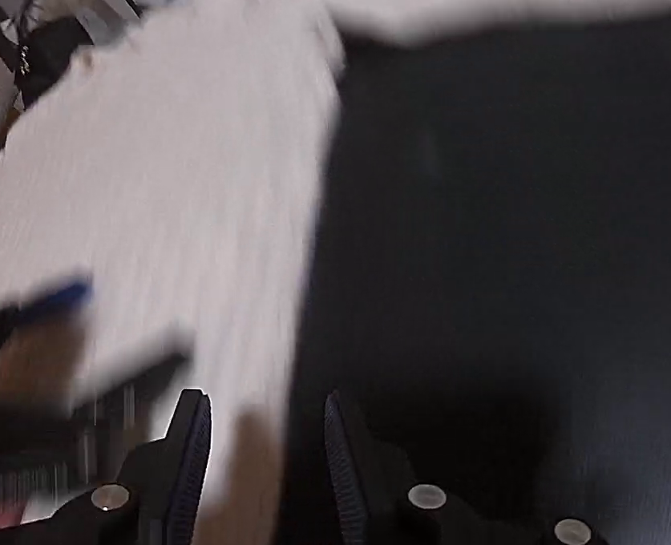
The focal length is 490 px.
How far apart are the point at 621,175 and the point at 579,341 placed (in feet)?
0.216

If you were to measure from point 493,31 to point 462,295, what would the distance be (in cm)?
14.5

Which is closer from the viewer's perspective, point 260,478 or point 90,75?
point 260,478

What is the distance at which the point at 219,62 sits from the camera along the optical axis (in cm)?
32.2

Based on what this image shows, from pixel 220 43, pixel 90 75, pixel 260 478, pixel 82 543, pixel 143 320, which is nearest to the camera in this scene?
pixel 82 543

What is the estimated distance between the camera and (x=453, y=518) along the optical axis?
7.5 centimetres

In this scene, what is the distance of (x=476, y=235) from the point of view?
17.7 centimetres

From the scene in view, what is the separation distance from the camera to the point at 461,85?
0.707 ft

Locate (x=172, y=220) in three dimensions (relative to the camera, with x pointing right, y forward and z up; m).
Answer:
(-0.086, 0.252, 0.028)

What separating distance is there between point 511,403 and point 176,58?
0.358m

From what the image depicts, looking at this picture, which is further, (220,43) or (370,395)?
(220,43)

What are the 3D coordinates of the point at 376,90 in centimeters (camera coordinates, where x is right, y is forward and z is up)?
(2.2, 23.9, 9.1)

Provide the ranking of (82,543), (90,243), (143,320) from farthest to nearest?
(90,243)
(143,320)
(82,543)

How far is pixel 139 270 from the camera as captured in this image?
245 millimetres

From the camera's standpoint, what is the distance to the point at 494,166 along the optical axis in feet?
0.615

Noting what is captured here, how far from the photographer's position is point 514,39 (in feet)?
0.706

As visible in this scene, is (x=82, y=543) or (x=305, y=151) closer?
(x=82, y=543)

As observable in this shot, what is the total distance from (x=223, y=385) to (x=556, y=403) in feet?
0.399

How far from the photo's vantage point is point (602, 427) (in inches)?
5.04

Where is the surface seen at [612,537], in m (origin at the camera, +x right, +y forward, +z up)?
(0.079, 0.108, -0.071)

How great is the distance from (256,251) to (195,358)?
0.173ft

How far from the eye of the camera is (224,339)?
0.644ft

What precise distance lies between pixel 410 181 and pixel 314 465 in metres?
0.117
